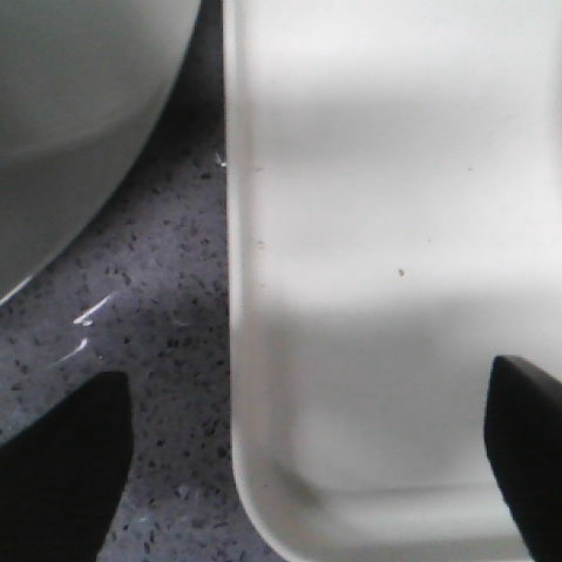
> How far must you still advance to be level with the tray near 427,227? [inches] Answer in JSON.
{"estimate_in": 2.5}
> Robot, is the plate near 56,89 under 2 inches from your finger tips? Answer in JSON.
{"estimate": false}
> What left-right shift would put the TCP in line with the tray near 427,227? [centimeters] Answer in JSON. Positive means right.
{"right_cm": 3.8}
